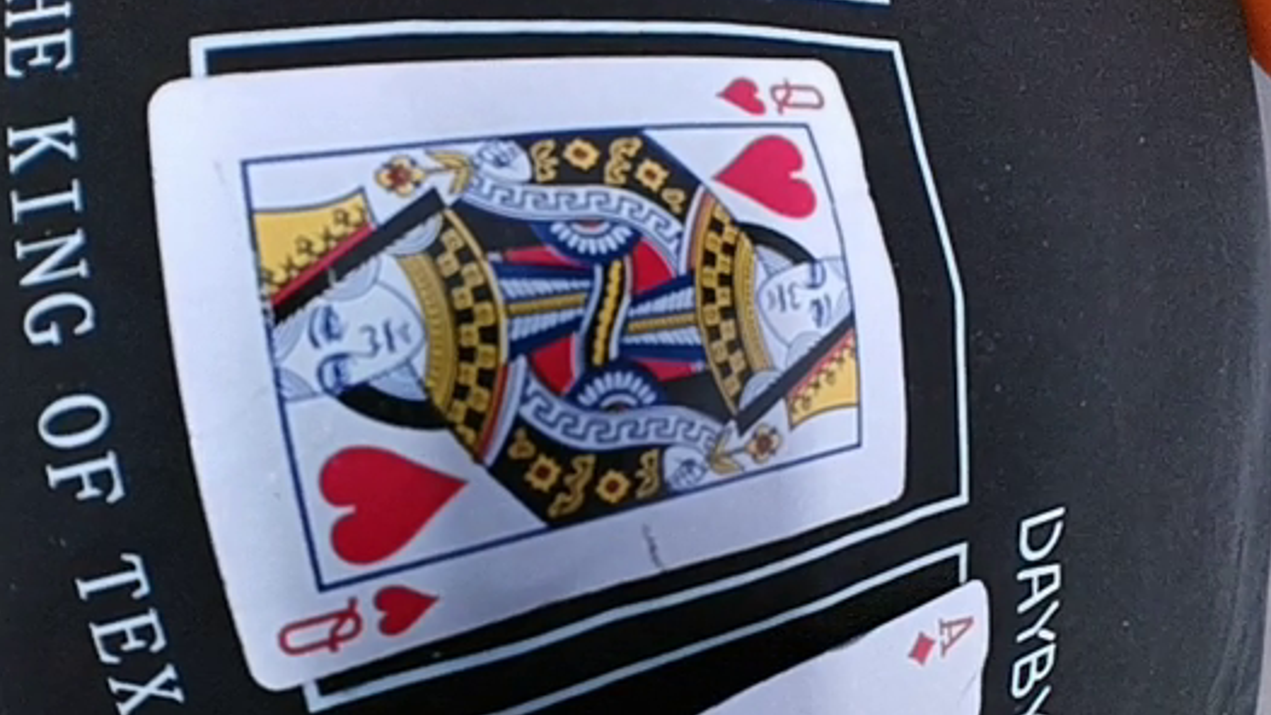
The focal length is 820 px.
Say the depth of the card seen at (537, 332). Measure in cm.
8.4 centimetres.
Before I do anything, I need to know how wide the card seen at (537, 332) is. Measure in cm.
I'd put it at 6.0 centimetres.
